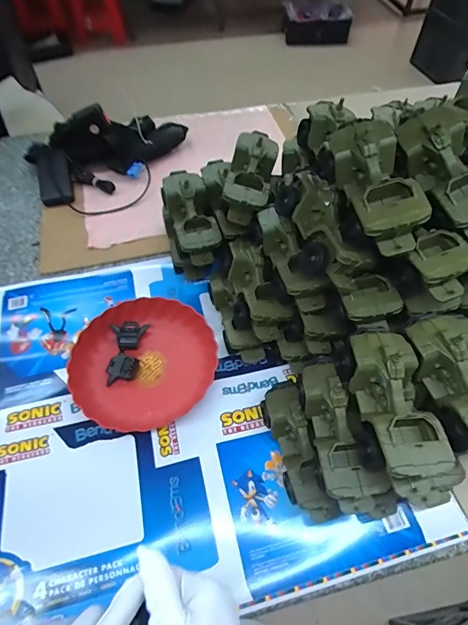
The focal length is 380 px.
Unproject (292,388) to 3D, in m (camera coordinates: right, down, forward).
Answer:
(0.090, 0.116, 0.577)

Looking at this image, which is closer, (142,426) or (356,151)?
(356,151)

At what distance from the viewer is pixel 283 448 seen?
1.889ft

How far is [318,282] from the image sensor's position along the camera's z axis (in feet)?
1.761

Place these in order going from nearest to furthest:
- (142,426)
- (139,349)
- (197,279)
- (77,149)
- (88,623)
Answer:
(88,623) < (142,426) < (139,349) < (197,279) < (77,149)

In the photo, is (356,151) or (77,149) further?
(77,149)

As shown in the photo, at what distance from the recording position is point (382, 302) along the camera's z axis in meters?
0.517

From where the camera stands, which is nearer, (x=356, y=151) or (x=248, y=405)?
(x=356, y=151)

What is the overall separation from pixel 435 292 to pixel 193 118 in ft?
2.942

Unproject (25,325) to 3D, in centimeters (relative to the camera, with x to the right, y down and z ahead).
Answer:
(-40.8, 2.6, 73.8)

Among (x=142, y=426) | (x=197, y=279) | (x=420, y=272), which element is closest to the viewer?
(x=420, y=272)

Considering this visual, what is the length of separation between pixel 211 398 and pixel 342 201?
0.373m

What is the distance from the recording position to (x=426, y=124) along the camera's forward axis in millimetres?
510

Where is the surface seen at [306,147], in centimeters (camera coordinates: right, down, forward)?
(12.8, -29.1, 66.5)

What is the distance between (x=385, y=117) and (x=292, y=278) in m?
0.328

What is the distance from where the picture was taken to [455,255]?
47.0 centimetres

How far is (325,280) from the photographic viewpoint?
536mm

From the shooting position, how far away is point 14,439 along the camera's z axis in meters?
0.593

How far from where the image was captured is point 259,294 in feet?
1.972

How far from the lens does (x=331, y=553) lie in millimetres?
513

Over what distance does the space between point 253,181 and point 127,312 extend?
0.327m

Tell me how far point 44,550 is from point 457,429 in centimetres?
56.1

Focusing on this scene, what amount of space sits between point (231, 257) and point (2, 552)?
1.772 feet
